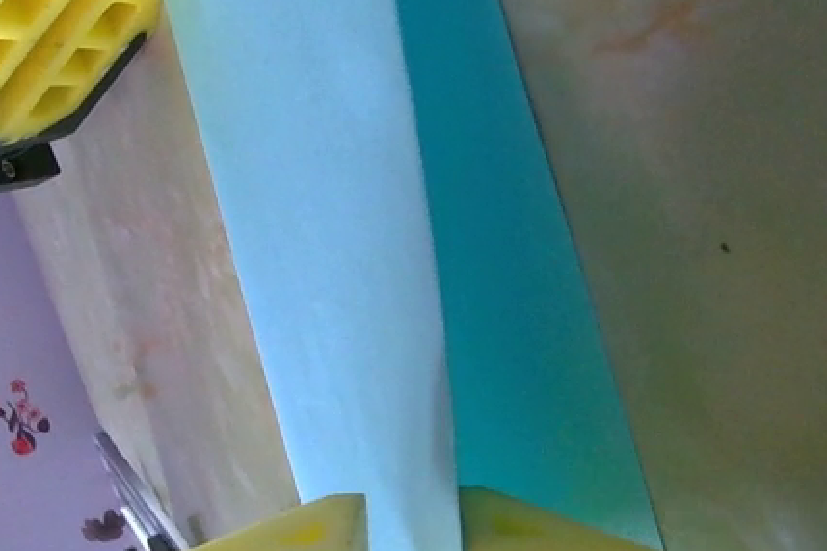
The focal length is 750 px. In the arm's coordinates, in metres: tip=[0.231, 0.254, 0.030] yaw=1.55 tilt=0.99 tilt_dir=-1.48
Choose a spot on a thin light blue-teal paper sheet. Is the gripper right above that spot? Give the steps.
Thin light blue-teal paper sheet: at (320, 153)
Going straight down, the gripper lands at: (508, 465)
Offset right in the picture ≈ -0.045 m
Offset up in the picture ≈ 0.030 m
Picture right, in the arm's axes = (cos(yaw), sin(yaw)) = (cos(1.55), sin(1.55)) = (0.021, 1.000)
Picture up, in the arm's axes = (-sin(yaw), cos(yaw)) = (-1.000, 0.021)
Move = offset right × picture right + offset up × picture up = -0.045 × (0.021, 1.000) + 0.030 × (-1.000, 0.021) = (-0.031, -0.044) m
New position = tip + move = (0.231, 0.254) + (-0.031, -0.044) = (0.200, 0.210) m
Length of the move = √((-0.031)² + (-0.044)²) = 0.054 m
Lined up (within 0.02 m)? 0.054 ≥ 0.02, so no
